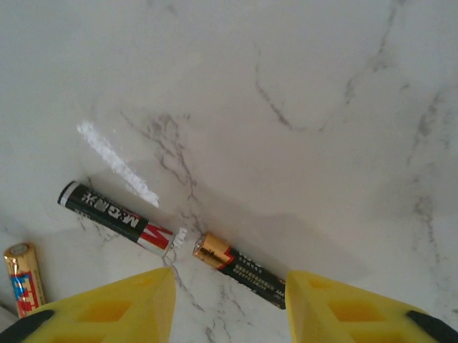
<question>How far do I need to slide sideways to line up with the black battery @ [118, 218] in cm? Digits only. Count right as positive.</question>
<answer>-4</answer>
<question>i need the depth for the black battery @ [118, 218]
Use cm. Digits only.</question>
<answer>10</answer>
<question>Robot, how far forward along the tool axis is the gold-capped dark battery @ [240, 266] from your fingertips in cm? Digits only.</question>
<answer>1</answer>
